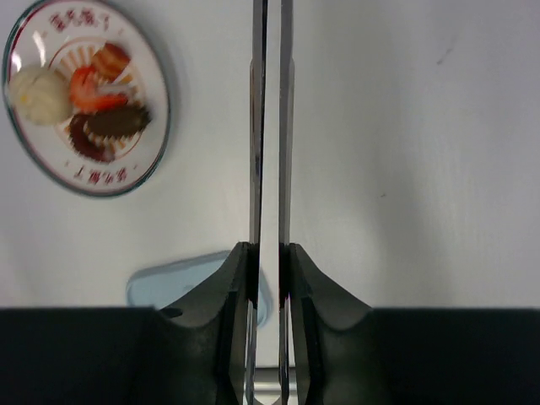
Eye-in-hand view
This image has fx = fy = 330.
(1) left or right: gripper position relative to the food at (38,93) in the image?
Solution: right
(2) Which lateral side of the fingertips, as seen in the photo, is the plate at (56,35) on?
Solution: left
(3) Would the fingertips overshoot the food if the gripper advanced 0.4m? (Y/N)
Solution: Y
